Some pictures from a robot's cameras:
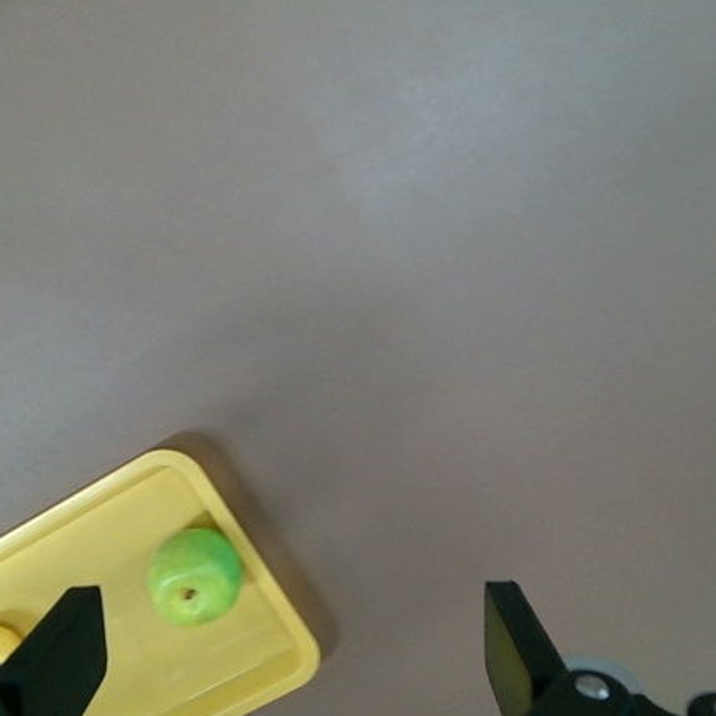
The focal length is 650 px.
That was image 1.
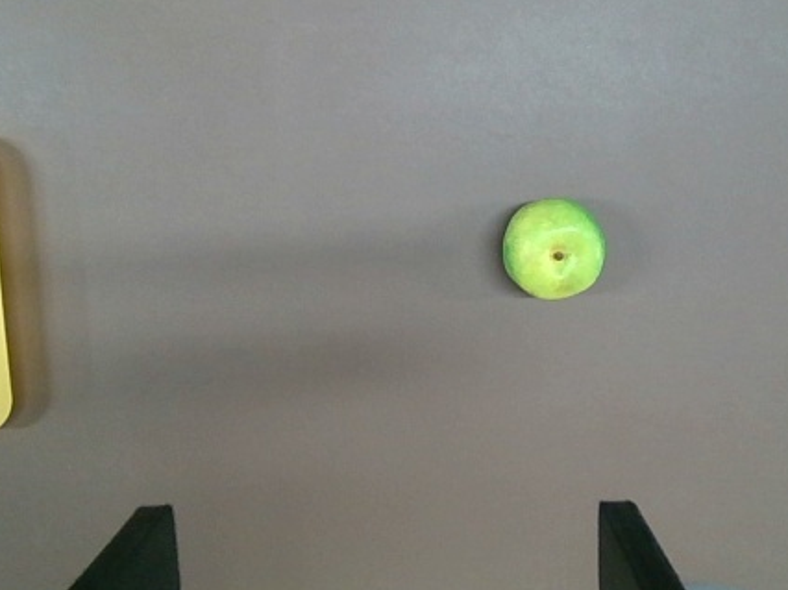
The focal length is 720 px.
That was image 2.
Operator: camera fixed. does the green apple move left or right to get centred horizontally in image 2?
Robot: left
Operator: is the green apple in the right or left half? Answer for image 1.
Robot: left
